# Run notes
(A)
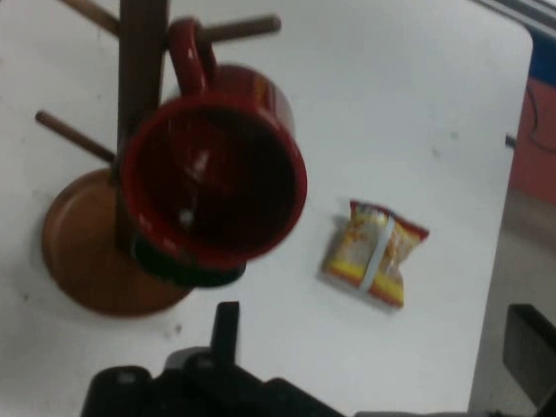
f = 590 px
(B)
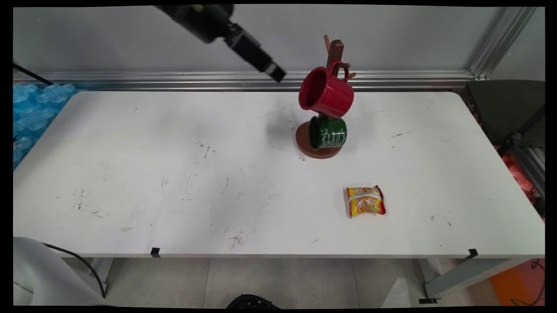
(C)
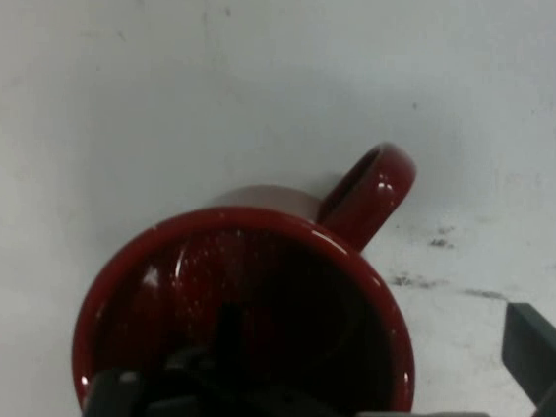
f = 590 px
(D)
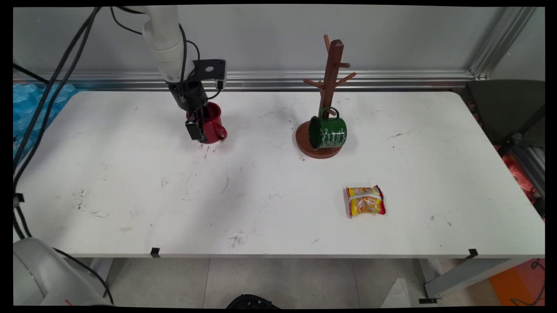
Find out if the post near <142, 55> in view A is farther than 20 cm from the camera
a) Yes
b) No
a)
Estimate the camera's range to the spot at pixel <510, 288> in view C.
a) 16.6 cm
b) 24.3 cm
b)
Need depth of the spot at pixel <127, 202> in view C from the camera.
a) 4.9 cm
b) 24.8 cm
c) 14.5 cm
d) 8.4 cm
b)
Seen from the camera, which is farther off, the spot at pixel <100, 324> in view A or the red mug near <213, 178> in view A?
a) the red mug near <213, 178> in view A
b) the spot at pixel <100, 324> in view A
b)
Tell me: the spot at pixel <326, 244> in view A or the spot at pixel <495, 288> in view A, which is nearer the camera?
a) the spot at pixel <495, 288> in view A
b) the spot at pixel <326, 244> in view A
b)
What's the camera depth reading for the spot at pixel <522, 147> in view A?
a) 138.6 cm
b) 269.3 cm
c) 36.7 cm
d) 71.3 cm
a)
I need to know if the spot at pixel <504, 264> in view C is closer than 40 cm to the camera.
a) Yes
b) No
a)
